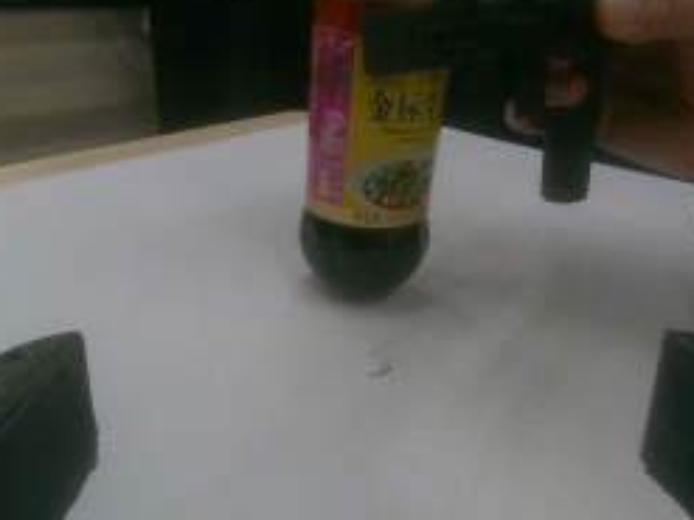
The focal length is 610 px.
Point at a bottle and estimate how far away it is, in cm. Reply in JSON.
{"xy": [372, 113], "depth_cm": 25.6}
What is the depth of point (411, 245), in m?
0.295
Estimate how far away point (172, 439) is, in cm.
21.8
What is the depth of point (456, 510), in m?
0.199
